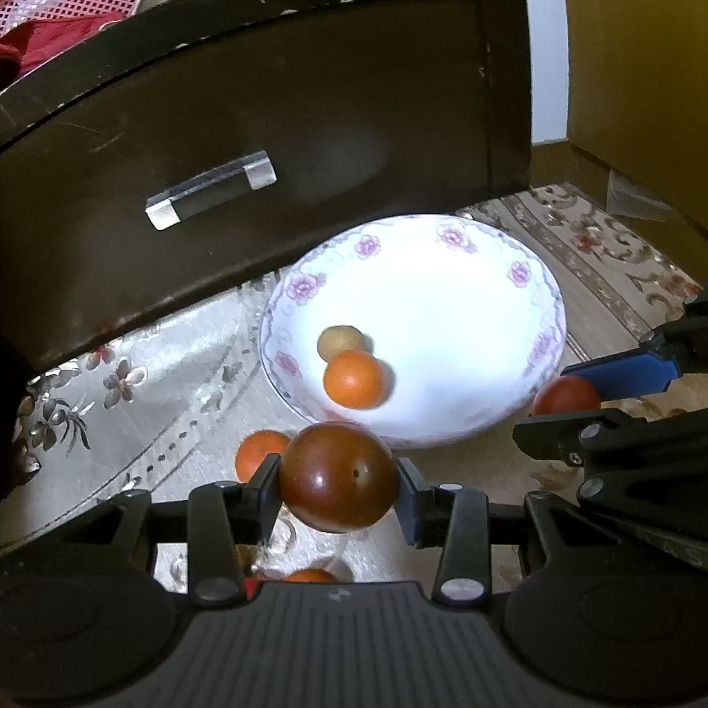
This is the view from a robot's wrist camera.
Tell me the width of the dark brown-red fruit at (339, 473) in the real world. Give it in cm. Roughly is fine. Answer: 4 centimeters
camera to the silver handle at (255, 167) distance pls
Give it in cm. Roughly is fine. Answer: 24 centimeters
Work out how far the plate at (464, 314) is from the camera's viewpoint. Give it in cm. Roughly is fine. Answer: 26 centimeters
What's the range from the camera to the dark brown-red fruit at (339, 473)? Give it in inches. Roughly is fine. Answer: 5 inches
